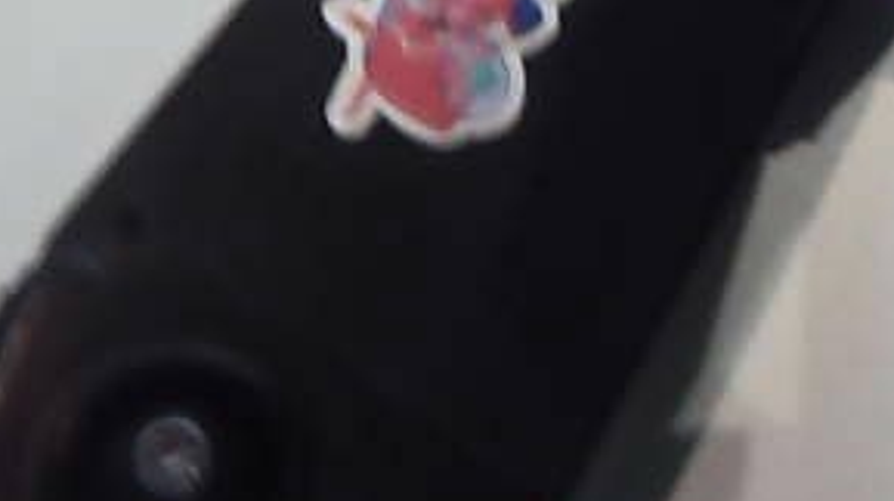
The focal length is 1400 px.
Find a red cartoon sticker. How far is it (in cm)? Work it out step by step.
Position in the image: (453, 13)
Endpoints: (329, 26), (558, 26)
Size in pixels = 558 − 329 = 229 px
Actual size ≈ 3.5 cm
Distance from the camera = focal length × actual size / size in pixels = 1400 × 3.5 / 229 = 21.4 cm
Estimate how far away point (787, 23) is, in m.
0.229
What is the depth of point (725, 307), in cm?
24.2
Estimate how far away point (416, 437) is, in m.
0.180
